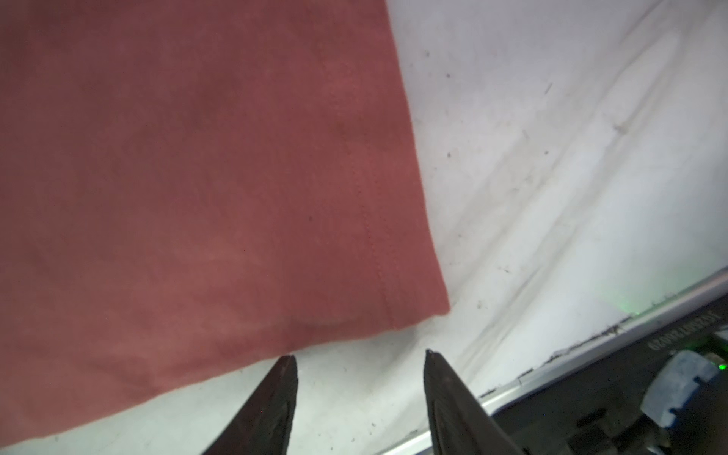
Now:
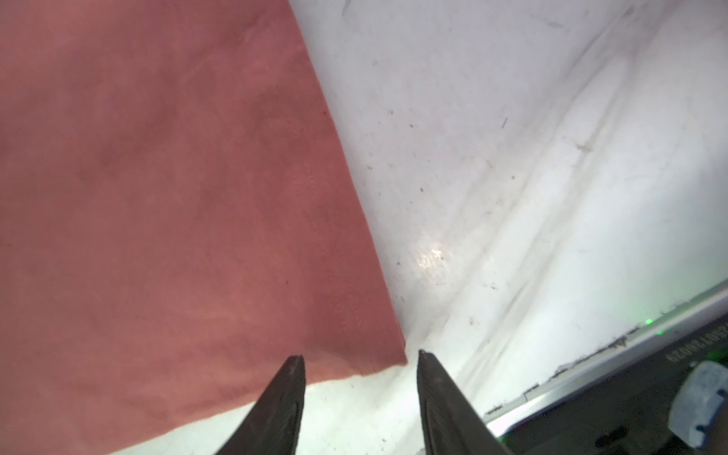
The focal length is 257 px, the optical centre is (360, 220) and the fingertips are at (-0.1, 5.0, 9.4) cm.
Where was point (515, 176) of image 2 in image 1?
[548, 152]
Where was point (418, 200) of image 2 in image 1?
[443, 166]
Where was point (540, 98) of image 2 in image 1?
[589, 66]
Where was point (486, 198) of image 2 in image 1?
[515, 173]
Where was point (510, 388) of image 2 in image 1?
[506, 373]
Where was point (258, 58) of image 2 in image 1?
out of view
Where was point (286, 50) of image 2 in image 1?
out of view
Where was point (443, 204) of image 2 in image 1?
[470, 175]
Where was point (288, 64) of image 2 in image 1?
out of view
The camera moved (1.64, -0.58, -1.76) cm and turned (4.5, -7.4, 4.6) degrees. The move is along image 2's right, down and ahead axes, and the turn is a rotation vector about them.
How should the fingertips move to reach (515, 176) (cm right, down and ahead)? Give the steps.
Match in image 1: (548, 152)
Lens distortion: small
Corrected for the turn = (548, 152) rotated by (-4.5, 7.4, -4.6) degrees = (594, 149)
Shift in x = 594 - 515 = 79 px
Pixels from centre = 594 - 360 = 234 px
Depth = (focal length * move right - pixels from centre * move ahead) / shift = (257 * 1.64 - 234 * (-1.76)) / 79 = (421.48 - (-411.84)) / 79 = 833.32 / 79 = 10.5 cm
Right of the camera = (x - centre x) * depth / focal length = (515 - 360) * 10.5 / 257 = 6.3 cm
Down from the camera = (y - centre y) * depth / focal length = (176 - 220) * 10.5 / 257 = -1.8 cm
From the fingertips = (right, down, depth) - fingertips = (6.3, -1.8, 10.5) - (-0.1, 5.0, 9.4) = (6.4, -6.8, 1.1) cm
Between the fingers? no
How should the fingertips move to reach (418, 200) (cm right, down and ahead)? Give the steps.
Match in image 1: (443, 166)
Lens distortion: small
Corrected for the turn = (443, 166) rotated by (-4.5, 7.4, -4.6) degrees = (476, 177)
Shift in x = 476 - 418 = 58 px
Pixels from centre = 476 - 360 = 116 px
Depth = (focal length * move right - pixels from centre * move ahead) / shift = (257 * 1.64 - 116 * (-1.76)) / 58 = (421.48 - (-204.16)) / 58 = 625.64 / 58 = 10.8 cm
Right of the camera = (x - centre x) * depth / focal length = (418 - 360) * 10.8 / 257 = 2.4 cm
Down from the camera = (y - centre y) * depth / focal length = (200 - 220) * 10.8 / 257 = -0.8 cm
From the fingertips = (right, down, depth) - fingertips = (2.4, -0.8, 10.8) - (-0.1, 5.0, 9.4) = (2.5, -5.8, 1.4) cm
Between the fingers? no
